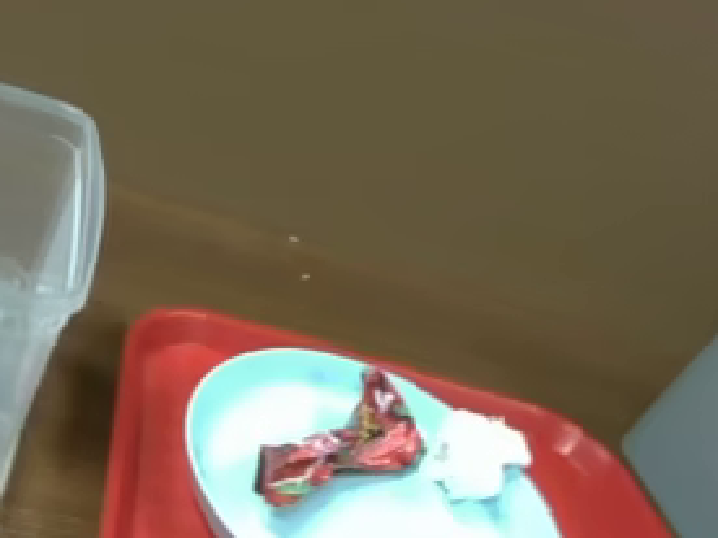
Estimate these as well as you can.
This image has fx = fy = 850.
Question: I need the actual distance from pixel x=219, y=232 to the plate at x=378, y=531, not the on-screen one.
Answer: About 0.283m.

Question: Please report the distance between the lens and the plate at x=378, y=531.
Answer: About 0.377m.

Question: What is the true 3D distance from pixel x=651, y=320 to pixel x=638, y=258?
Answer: About 0.066m.

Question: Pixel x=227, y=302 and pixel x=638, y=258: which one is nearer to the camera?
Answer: Pixel x=227, y=302.

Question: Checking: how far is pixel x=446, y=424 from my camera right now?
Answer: About 0.441m.

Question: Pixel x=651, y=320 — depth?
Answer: About 0.745m.

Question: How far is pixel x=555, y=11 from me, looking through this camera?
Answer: About 0.599m.

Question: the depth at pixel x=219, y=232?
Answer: About 0.596m.

